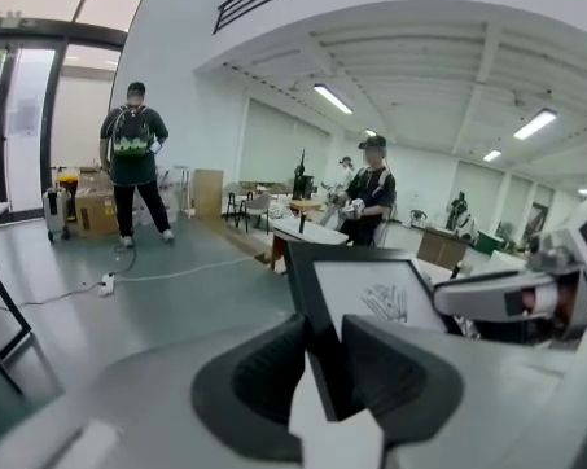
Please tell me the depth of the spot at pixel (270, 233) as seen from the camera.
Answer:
I'd say 365.4 centimeters.
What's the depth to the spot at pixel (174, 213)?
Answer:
274.4 centimeters from the camera.
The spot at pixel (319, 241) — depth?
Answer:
Roughly 152.7 centimeters from the viewpoint.
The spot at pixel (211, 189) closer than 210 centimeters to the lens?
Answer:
No
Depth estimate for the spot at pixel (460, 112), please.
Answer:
Roughly 220.4 centimeters.
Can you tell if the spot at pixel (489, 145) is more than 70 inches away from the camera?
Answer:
Yes
